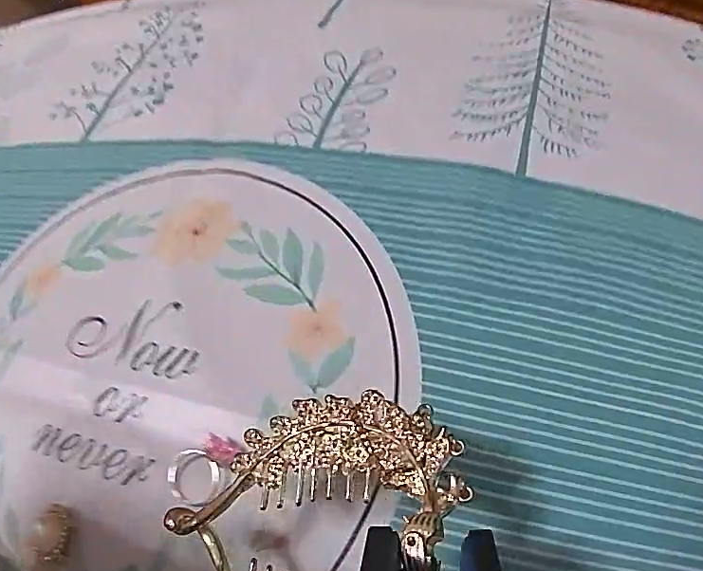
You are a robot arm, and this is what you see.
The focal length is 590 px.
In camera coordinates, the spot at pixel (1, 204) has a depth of 257 millimeters.
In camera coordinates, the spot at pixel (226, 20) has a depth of 306 millimeters.
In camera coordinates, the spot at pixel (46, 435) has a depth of 181 millimeters.
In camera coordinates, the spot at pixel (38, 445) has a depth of 179 millimeters.
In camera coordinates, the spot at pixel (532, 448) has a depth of 153 millimeters.
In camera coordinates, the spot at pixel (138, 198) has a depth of 234 millimeters.
